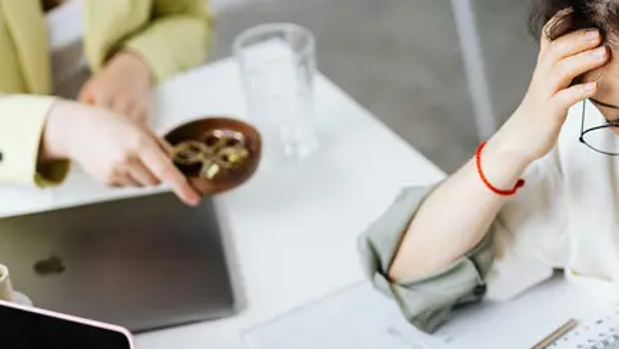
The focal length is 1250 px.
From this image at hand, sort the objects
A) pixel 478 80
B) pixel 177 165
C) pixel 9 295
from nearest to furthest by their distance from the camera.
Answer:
pixel 9 295
pixel 177 165
pixel 478 80

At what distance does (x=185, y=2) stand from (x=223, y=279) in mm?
789

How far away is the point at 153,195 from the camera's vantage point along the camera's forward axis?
1.43 meters

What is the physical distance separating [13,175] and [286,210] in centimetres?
32

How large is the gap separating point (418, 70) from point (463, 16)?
23 cm

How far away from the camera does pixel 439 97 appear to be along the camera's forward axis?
2973mm

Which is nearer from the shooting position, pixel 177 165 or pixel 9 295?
pixel 9 295

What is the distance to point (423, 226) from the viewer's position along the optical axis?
48.8 inches

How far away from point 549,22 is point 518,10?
2.20 meters

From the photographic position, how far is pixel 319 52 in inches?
126

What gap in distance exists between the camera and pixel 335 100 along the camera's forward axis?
5.27ft

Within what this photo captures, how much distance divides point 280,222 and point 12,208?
1.02ft

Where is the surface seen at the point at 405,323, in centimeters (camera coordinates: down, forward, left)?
(14, 120, -9)

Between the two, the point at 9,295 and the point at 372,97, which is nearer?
the point at 9,295

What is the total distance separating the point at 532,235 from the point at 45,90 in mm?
878

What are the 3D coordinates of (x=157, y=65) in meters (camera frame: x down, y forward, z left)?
(-0.16, 1.79, 0.22)

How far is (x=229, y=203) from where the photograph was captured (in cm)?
143

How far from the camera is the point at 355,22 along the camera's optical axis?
332 cm

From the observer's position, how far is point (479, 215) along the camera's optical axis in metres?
1.21

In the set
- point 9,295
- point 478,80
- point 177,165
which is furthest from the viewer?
point 478,80

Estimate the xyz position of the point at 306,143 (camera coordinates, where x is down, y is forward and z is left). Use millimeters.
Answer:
(-37, 1511, 3)

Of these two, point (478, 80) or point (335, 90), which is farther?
point (478, 80)

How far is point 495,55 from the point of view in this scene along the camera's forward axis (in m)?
3.08
